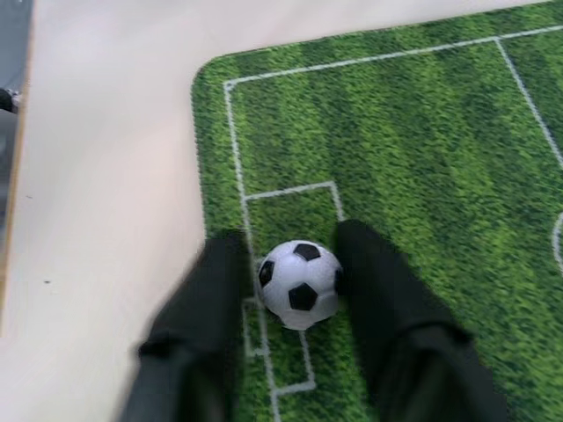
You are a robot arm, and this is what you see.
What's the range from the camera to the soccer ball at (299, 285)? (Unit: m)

roughly 0.081 m

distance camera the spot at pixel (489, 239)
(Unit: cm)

roughly 10.2 cm

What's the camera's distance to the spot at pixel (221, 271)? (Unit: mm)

roughly 74 mm

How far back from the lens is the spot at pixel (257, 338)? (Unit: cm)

roughly 9.5 cm

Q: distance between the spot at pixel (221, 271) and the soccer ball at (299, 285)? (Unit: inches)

roughly 0.7 in

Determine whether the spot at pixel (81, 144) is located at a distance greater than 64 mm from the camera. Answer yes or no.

yes

